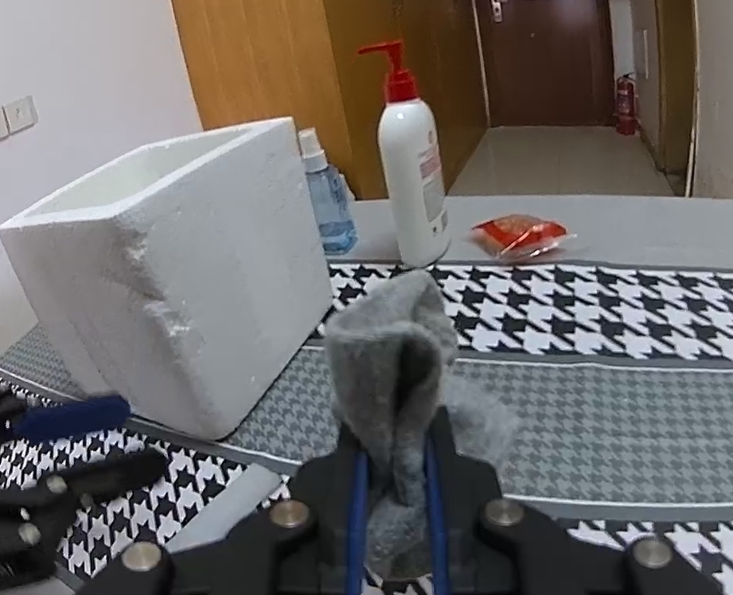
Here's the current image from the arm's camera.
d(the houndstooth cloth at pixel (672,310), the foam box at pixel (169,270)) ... 1.1 ft.
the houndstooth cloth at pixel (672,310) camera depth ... 1.0 ft.
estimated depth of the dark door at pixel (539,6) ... 9.9 ft.
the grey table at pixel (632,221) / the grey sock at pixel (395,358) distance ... 1.5 ft.
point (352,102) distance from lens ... 4.9 ft.
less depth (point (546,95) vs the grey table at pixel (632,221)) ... The grey table at pixel (632,221).
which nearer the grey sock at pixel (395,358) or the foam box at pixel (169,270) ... The grey sock.
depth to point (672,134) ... 7.3 ft.
